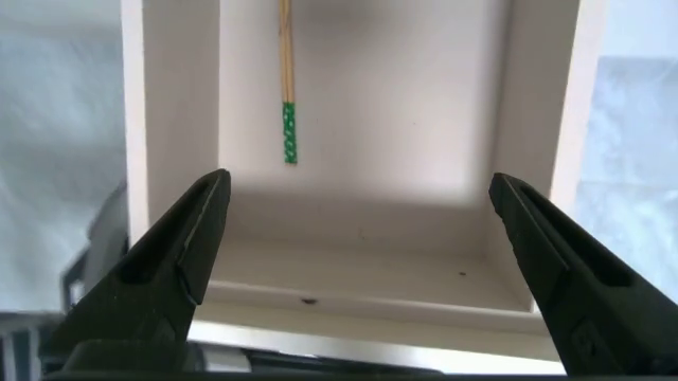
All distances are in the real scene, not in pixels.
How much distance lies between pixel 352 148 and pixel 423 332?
0.216 metres

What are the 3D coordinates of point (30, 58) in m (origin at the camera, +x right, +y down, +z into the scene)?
(-0.706, -0.301, 0.797)

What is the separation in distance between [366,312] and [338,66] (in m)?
0.261

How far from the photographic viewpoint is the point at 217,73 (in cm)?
41.4

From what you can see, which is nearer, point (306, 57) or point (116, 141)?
point (306, 57)

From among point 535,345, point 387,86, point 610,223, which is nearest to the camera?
point 535,345

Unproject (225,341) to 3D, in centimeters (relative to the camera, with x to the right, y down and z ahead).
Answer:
(-8.9, 12.2, 27.7)

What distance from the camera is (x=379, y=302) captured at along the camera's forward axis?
0.997ft

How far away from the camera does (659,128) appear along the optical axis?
64.5 cm

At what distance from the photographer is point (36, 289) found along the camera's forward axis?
93.2 cm

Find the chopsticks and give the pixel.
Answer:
(287, 74)

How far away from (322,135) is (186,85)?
0.512ft

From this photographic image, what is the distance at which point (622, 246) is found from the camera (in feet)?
2.245

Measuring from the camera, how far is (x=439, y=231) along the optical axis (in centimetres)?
41.4

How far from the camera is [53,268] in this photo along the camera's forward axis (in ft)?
2.974

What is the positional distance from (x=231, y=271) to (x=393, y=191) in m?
0.202

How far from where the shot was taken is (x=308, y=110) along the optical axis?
40.5 cm

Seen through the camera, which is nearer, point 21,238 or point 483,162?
point 483,162
